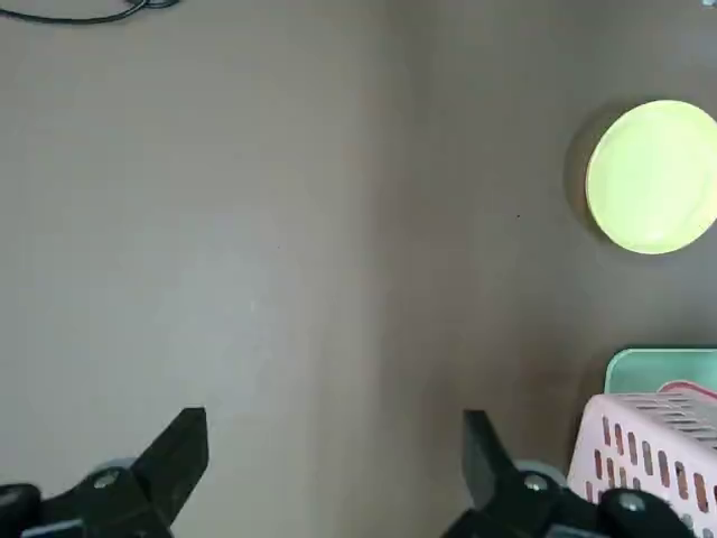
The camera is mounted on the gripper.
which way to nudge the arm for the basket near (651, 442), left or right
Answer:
right
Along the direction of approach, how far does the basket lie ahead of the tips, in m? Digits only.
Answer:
0.229
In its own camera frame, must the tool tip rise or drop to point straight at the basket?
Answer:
down
